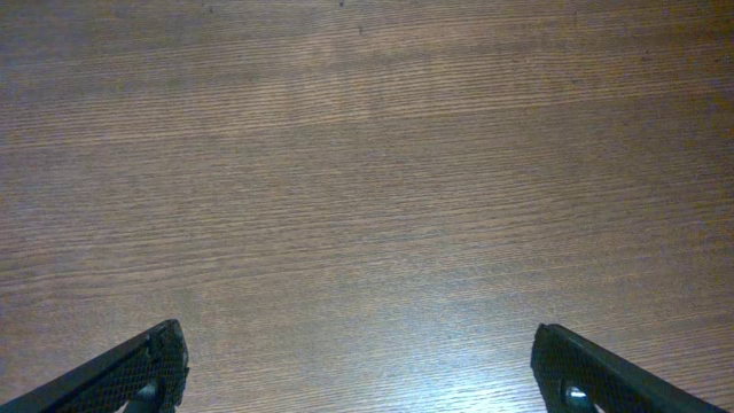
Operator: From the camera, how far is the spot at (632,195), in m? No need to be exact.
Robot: Close to 0.30m.
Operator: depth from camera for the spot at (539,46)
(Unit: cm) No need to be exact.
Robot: Approximately 30cm.
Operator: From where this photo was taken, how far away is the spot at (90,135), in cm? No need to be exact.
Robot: Estimated at 26cm.
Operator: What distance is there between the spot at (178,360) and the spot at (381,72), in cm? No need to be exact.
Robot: ~24cm
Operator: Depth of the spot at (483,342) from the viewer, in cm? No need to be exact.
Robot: 28cm.
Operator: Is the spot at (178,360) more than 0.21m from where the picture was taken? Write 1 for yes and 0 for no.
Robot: 0
